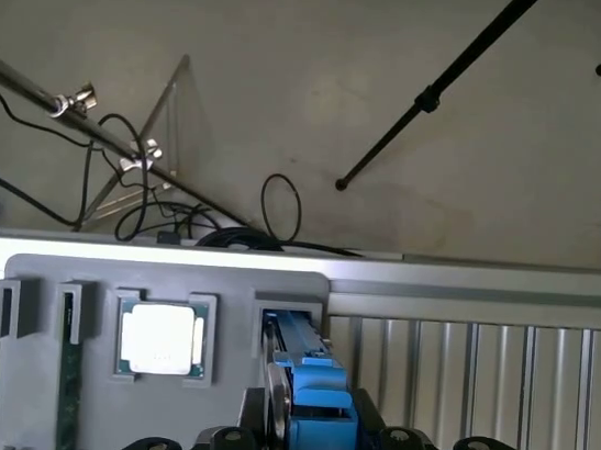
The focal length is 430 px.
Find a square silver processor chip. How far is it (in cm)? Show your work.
Pixel: (157, 329)
Edge pixels: (121, 336), (193, 340)
Span in pixels = √((193 - 121)² + (340 - 336)²) = 72 px
Physical span ≈ 4.4 cm
Depth = focal length × physical span / span in pixels = 430 × 4.4 / 72 = 26.3 cm
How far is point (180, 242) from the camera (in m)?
1.054
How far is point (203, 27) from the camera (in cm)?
113.2
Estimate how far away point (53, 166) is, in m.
1.110
